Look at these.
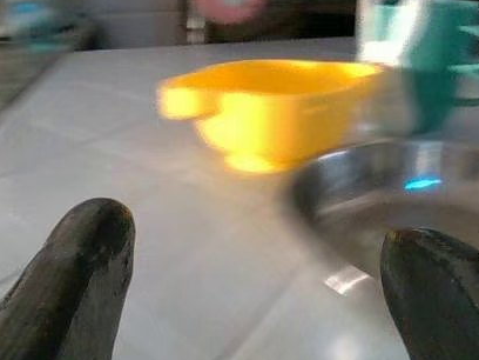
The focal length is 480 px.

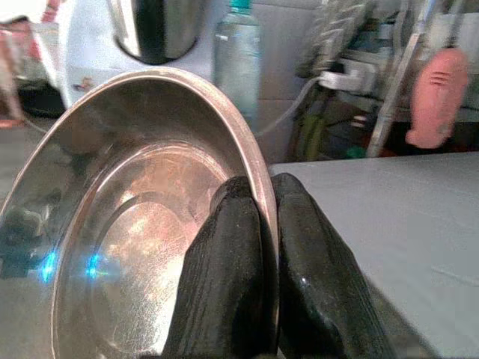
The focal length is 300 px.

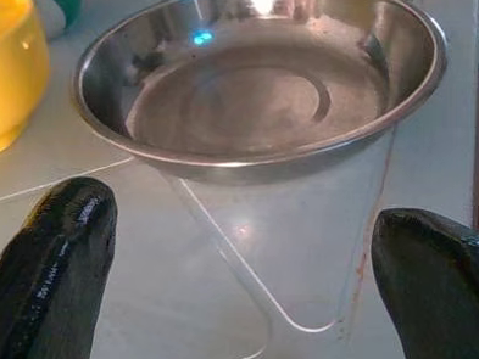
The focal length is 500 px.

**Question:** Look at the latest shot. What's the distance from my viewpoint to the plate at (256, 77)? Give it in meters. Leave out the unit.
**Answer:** 0.272

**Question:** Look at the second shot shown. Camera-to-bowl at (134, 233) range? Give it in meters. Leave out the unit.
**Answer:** 0.160

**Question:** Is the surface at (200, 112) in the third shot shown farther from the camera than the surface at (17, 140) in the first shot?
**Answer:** no

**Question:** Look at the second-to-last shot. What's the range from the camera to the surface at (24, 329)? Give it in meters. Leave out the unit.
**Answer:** 0.152

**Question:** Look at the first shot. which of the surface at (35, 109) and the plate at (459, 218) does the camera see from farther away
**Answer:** surface at (35, 109)

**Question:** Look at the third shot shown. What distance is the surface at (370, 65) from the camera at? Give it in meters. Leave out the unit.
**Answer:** 0.258

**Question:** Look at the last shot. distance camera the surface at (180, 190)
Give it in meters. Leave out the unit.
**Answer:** 0.214

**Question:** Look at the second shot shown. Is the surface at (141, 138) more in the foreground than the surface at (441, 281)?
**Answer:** yes

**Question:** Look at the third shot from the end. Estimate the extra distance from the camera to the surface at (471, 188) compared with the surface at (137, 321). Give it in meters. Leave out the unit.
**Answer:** 0.079

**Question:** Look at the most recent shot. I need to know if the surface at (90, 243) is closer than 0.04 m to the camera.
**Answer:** no

